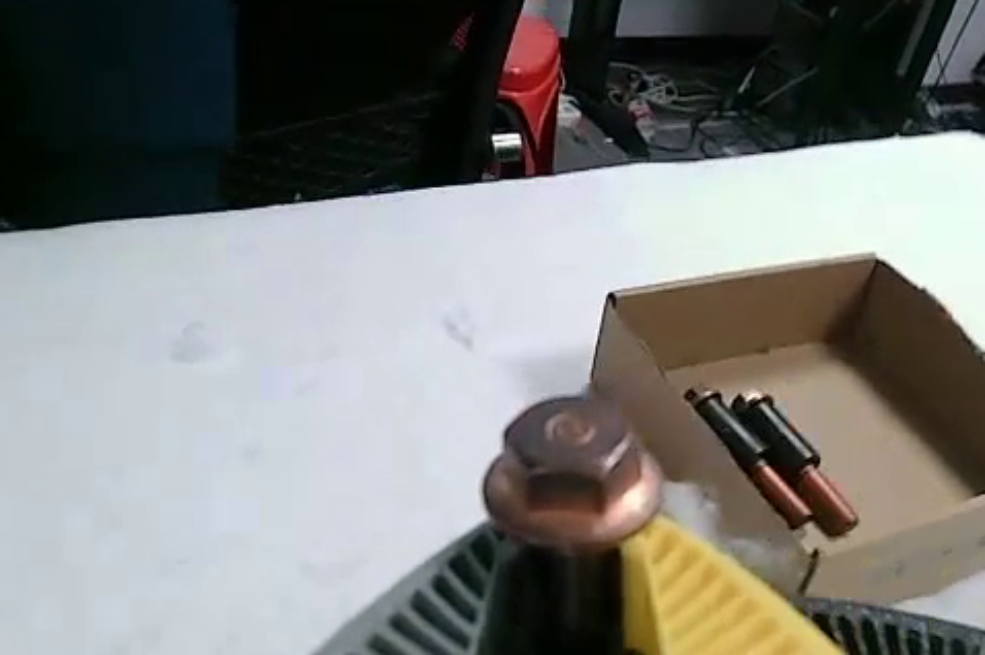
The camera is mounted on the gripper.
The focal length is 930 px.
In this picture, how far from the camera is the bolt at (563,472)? 10.7 centimeters
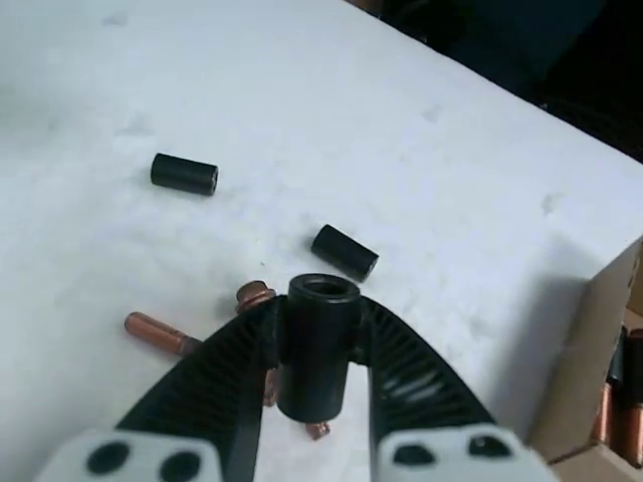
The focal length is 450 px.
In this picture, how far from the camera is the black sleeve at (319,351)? 11.9 centimeters
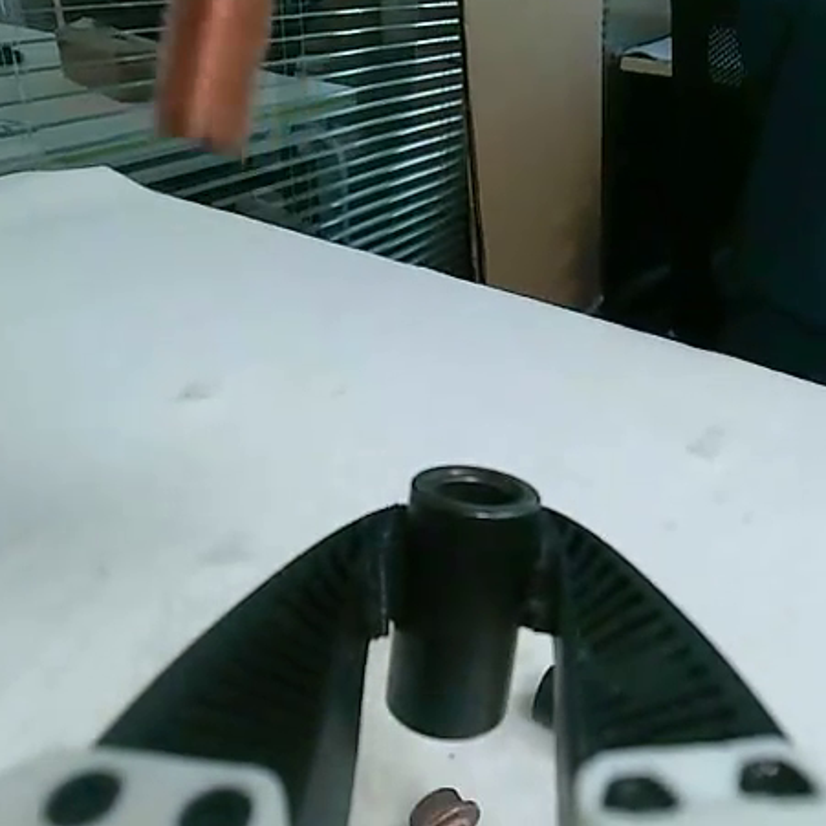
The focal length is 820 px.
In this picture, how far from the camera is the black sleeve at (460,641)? 11.8 centimeters
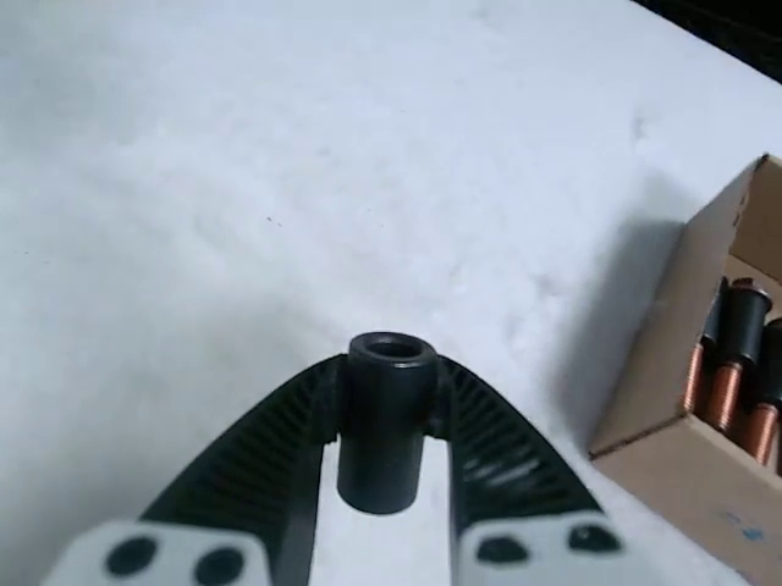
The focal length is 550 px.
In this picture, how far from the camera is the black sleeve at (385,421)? 12.0 centimeters
